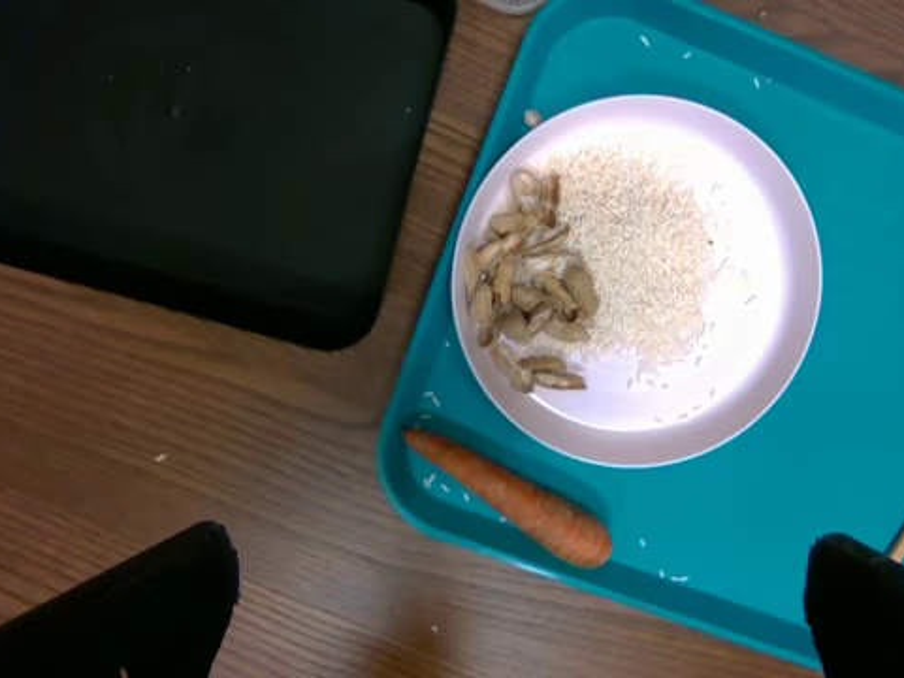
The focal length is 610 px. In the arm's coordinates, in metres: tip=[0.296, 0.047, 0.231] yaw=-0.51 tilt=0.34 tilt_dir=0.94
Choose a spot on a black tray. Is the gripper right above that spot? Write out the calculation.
Black tray: at (166, 151)
Going straight down, the gripper lands at: (502, 355)
Offset right in the image ≈ -0.173 m
Offset up in the image ≈ 0.103 m
Image right, in the arm's axes = (cos(yaw), sin(yaw)) = (cos(-0.51), sin(-0.51)) = (0.873, -0.488)
Image up, in the arm's axes = (-sin(yaw), cos(yaw)) = (0.488, 0.873)
Move = offset right × image right + offset up × image up = -0.173 × (0.873, -0.488) + 0.103 × (0.488, 0.873) = (-0.101, 0.174) m
Target = tip + move = (0.296, 0.047) + (-0.101, 0.174) = (0.195, 0.221) m
Distance to move = √((-0.101)² + 0.174²) = 0.201 m
Lined up (within 0.02 m)? 0.201 ≥ 0.02, so no
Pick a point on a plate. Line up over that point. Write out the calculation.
Plate: at (748, 358)
Going straight down, the gripper lands at: (502, 355)
Offset right in the image ≈ 0.132 m
Offset up in the image ≈ -0.001 m
Image right, in the arm's axes = (cos(yaw), sin(yaw)) = (cos(-0.51), sin(-0.51)) = (0.873, -0.488)
Image up, in the arm's axes = (-sin(yaw), cos(yaw)) = (0.488, 0.873)
Move = offset right × image right + offset up × image up = 0.132 × (0.873, -0.488) + (-0.001) × (0.488, 0.873) = (0.115, -0.065) m
Target = tip + move = (0.296, 0.047) + (0.115, -0.065) = (0.411, -0.018) m
Distance to move = √(0.115² + (-0.065)²) = 0.132 m
Lined up before moving (within 0.02 m)? 0.132 ≥ 0.02, so no
